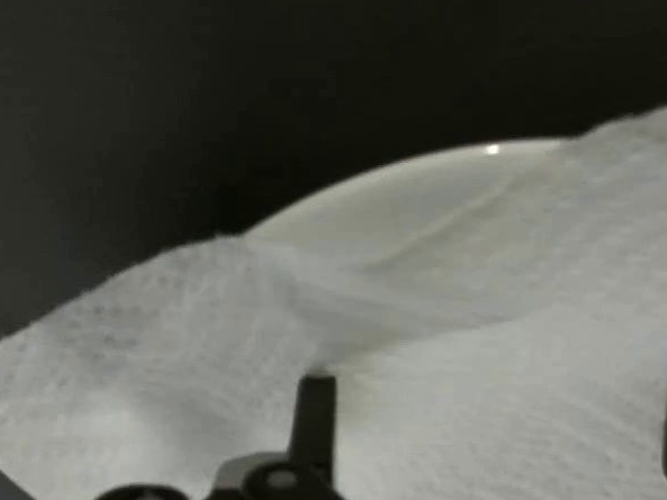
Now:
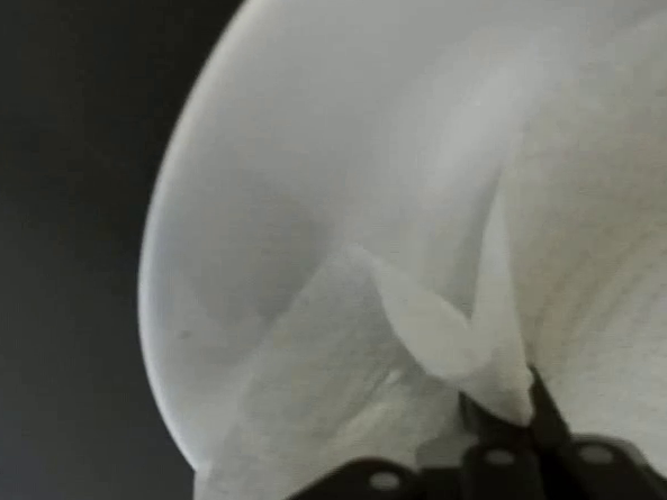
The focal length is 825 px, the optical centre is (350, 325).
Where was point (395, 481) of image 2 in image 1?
on the gripper
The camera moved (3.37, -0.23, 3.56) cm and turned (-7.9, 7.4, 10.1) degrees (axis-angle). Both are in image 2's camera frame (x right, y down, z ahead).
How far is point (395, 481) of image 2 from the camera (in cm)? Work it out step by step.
In image 1: it moves with the camera, so can't triangulate
Estimated depth ≈ 11.9 cm
